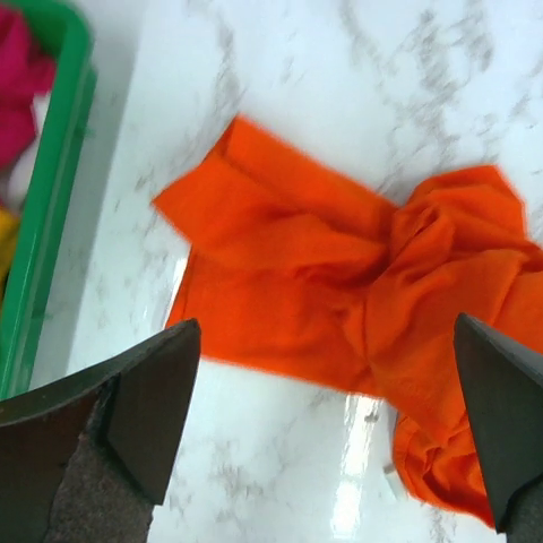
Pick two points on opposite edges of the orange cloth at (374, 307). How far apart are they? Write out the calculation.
Physical span ≈ 19.7 cm
Edges: (323, 384), (469, 168)
Span in the image = √((469 - 323)² + (384 - 168)²) = 261 px
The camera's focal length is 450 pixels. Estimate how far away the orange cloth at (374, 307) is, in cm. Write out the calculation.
Depth = focal length · physical span / span in the image = 450 · 19.7 / 261 = 34.0 cm
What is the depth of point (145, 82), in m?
0.310
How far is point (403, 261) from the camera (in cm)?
29.2
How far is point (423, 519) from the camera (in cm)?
34.8
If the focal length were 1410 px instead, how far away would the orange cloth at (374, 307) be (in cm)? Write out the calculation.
Depth = focal length · physical span / span in the image = 1410 · 19.7 / 261 = 106.4 cm
